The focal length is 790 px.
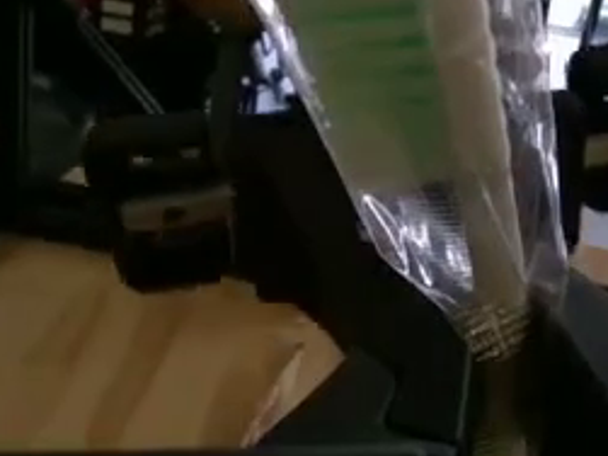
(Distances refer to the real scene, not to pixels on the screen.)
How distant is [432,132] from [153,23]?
1773mm

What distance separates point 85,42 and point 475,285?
0.59 m

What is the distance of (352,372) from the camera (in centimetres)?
7.1

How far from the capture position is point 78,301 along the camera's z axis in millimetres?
641

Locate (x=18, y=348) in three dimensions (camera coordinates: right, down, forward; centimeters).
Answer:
(-19.2, 8.0, 58.8)

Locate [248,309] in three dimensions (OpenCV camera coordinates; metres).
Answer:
(-0.041, 0.064, 0.656)

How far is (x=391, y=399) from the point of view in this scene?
0.07 metres

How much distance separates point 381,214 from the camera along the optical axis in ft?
0.30

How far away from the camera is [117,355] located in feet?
1.95

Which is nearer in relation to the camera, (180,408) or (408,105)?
(408,105)

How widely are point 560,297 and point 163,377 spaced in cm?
51.5

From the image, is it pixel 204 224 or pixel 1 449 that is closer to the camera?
pixel 204 224

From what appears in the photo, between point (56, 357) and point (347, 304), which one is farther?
point (56, 357)

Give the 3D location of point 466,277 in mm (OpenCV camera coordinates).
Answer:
(19, 6, 89)

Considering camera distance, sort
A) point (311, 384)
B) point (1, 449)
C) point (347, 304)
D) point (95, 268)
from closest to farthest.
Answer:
point (347, 304), point (1, 449), point (311, 384), point (95, 268)

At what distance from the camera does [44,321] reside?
61.7cm

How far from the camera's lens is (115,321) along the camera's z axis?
625 mm

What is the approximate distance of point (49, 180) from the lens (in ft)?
2.48

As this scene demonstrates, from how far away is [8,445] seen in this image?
1.688ft

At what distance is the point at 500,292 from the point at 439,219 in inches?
0.42

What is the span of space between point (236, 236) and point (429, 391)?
170 millimetres

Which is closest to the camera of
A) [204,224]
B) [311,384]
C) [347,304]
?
[347,304]
